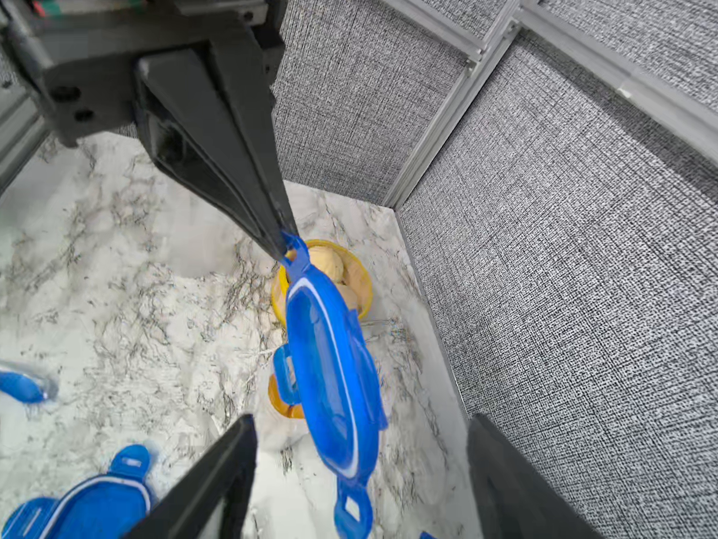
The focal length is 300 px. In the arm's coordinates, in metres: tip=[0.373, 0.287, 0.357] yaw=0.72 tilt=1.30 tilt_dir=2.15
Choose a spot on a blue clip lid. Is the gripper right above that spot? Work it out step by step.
Blue clip lid: at (104, 506)
Where the gripper would land: (366, 433)
Offset right in the image ≈ -0.103 m
Offset up in the image ≈ 0.019 m, after correcting for the viewing angle (in raw pixels, the point is below the landing spot)
Image right, in the arm's axes = (cos(yaw), sin(yaw)) = (cos(0.72), sin(0.72)) = (0.752, 0.659)
Image up, in the arm's axes = (-sin(yaw), cos(yaw)) = (-0.659, 0.752)
Move = offset right × image right + offset up × image up = -0.103 × (0.752, 0.659) + 0.019 × (-0.659, 0.752) = (-0.090, -0.054) m
Goal = tip + move = (0.373, 0.287) + (-0.090, -0.054) = (0.283, 0.233) m
Length of the move = √((-0.090)² + (-0.054)²) = 0.105 m
Lined up (within 0.02 m)? 0.105 ≥ 0.02, so no
